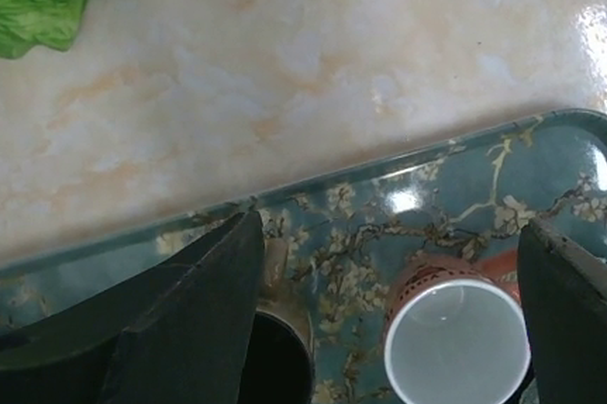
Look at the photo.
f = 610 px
- What is the depth gap between the gripper fingertips and the mug seen at x=455, y=334, along the approach direction only?
- 0.042 meters
- To grab the blossom-patterned teal tray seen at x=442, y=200, do I steer left or right?
- Right
- what's the forward distance to the blossom-patterned teal tray from the fingertips along the tool axis
- 0.130 meters
- What left-right shift would put the TCP in line with the mug seen at x=455, y=334?
- 0.034 meters right
